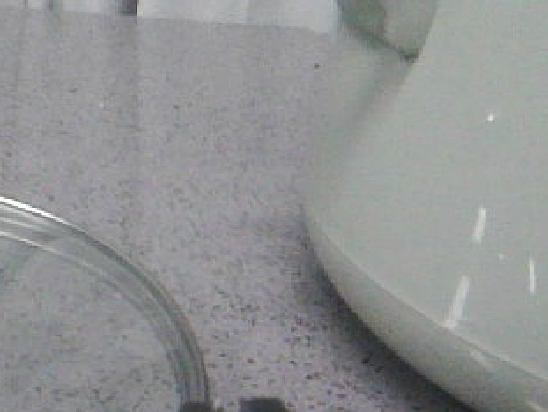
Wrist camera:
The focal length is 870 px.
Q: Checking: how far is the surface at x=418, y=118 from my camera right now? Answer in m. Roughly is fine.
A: 0.21 metres
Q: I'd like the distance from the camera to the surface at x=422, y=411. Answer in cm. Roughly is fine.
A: 25 centimetres
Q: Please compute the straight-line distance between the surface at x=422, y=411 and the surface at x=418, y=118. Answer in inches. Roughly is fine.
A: 3 inches
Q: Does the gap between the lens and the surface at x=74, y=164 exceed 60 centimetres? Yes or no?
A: no
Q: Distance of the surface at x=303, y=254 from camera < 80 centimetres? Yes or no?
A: yes
